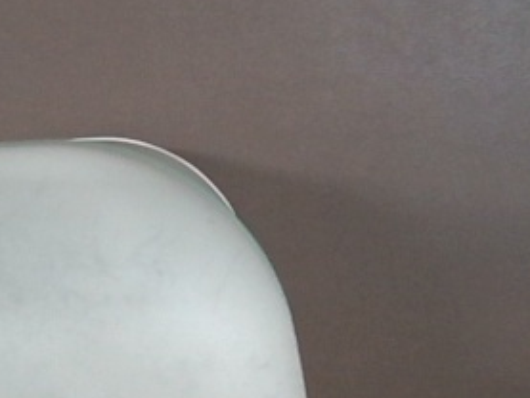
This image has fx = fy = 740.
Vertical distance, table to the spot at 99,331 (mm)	180
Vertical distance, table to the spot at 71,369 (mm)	181
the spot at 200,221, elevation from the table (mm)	168
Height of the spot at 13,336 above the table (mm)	181
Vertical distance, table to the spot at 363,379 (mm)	0
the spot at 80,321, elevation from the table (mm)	180
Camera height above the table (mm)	322
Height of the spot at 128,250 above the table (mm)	177
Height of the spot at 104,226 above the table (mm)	176
